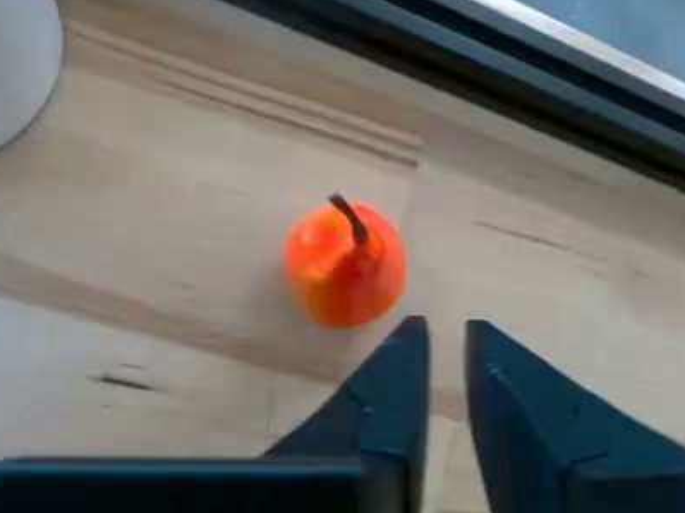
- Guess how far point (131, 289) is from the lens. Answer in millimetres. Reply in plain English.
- The z-distance from the camera to point (131, 289) is 144 millimetres.
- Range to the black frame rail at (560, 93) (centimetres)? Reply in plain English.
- The black frame rail at (560, 93) is at a depth of 16.5 centimetres.
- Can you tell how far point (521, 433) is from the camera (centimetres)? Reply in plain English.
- Point (521, 433) appears at a camera distance of 7.0 centimetres.
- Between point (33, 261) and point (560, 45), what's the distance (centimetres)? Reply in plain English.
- Measured in 3D, the distance from point (33, 261) to point (560, 45) is 15.9 centimetres.
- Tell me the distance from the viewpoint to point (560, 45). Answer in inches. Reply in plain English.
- Looking through the camera, point (560, 45) is about 6.6 inches away.
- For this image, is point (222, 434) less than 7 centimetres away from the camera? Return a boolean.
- false
